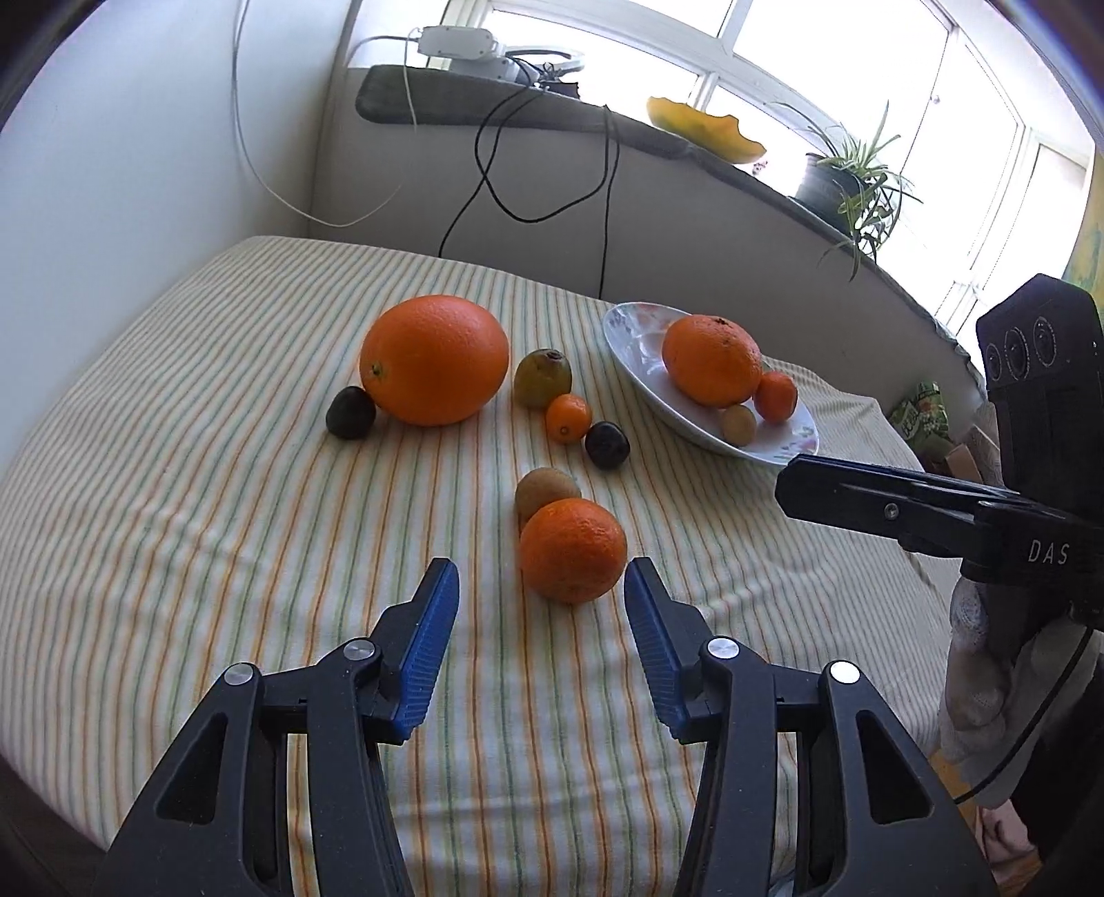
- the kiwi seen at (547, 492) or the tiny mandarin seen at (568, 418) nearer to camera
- It's the kiwi.
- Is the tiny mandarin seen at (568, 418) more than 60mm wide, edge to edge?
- No
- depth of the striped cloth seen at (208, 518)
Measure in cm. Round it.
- Somewhere near 13cm.
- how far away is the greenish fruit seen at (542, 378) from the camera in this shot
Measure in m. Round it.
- Looks like 0.23m.
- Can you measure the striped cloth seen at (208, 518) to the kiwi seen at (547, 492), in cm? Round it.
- ~14cm
